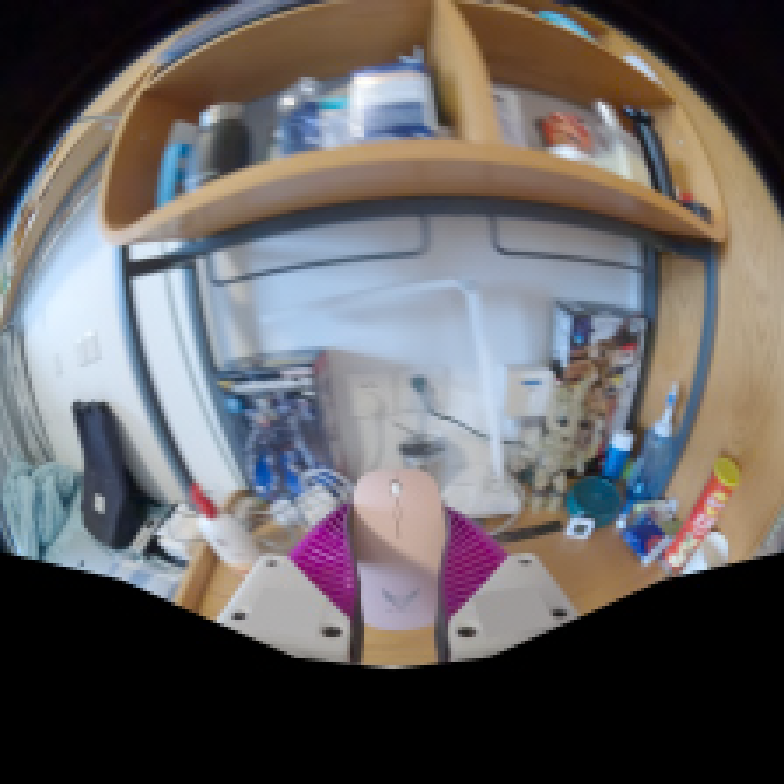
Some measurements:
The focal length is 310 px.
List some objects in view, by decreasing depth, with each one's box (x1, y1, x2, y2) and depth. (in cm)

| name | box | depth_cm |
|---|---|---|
| white desk lamp | [259, 280, 522, 518] | 55.8 |
| robot model kit box | [220, 350, 343, 504] | 50.3 |
| teal round container | [567, 476, 623, 528] | 50.3 |
| blue bottle | [602, 430, 634, 483] | 48.2 |
| robot model kit box | [553, 301, 648, 455] | 44.1 |
| white bottle with red cap | [192, 483, 262, 574] | 37.8 |

